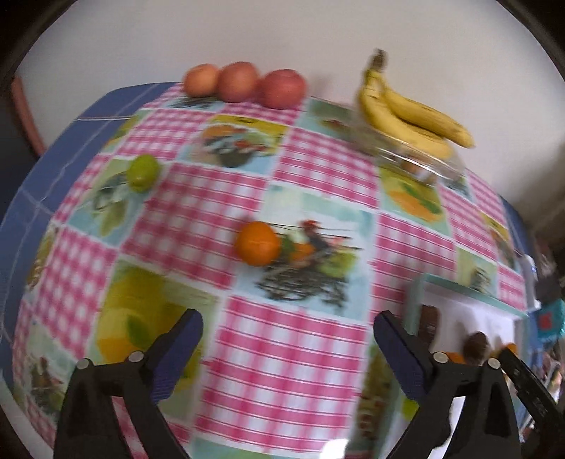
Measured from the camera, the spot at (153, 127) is 9.9 in away.
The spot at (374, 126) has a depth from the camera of 8.9 in.
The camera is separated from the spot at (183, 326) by 3.4 in.
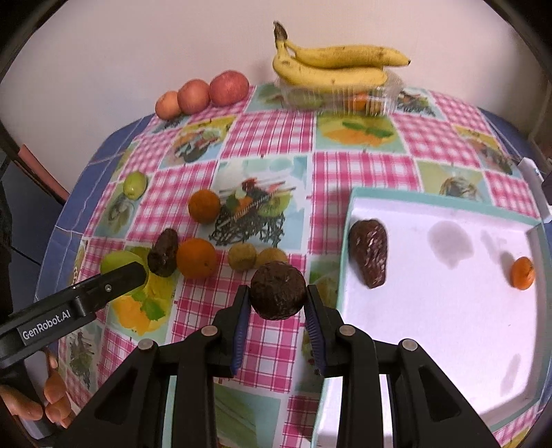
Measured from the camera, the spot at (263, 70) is 13.8 in away.
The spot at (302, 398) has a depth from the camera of 5.3 in.
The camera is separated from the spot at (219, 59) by 13.0 in.
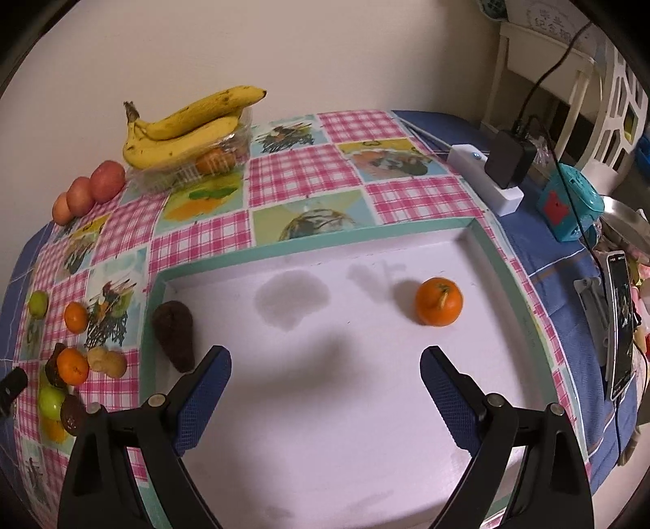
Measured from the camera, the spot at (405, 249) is 8.5 in away.
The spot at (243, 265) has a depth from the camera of 7.9 in.
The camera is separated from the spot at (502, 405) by 2.3 in.
